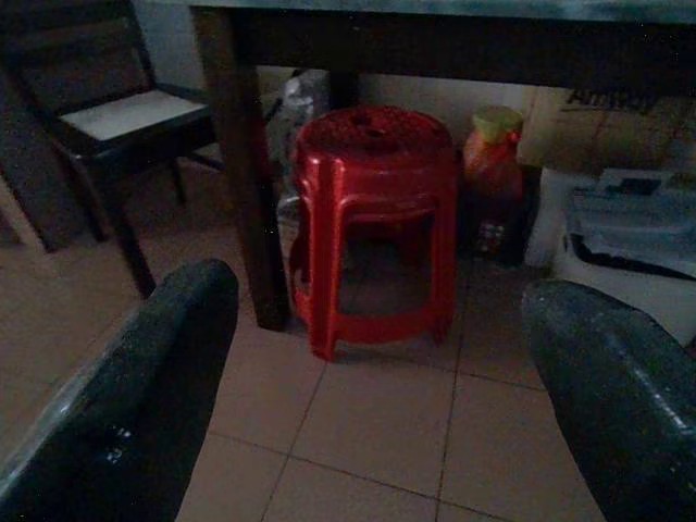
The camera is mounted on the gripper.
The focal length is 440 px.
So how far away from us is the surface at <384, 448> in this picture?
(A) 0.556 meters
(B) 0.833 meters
B
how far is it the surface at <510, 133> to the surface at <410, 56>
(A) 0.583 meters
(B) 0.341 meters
A
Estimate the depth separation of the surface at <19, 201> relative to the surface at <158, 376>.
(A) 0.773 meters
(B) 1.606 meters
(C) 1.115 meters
C
